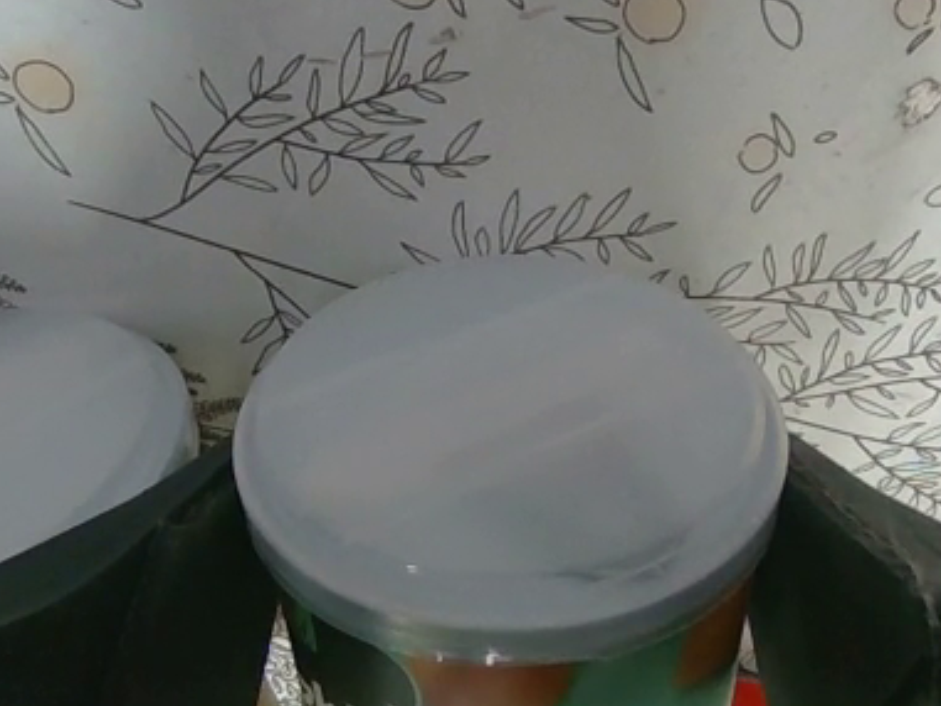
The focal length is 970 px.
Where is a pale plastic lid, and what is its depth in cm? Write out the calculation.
Position in the image: (517, 460)
Endpoints: (235, 459), (786, 459)
Span in pixels = 786 - 235 = 551 px
Actual span ~ 6.1 cm
Distance = focal length * actual span / span in pixels = 970 * 6.1 / 551 = 10.7 cm
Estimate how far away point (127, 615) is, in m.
0.078
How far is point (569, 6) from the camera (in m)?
0.132
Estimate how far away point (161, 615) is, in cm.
8.5
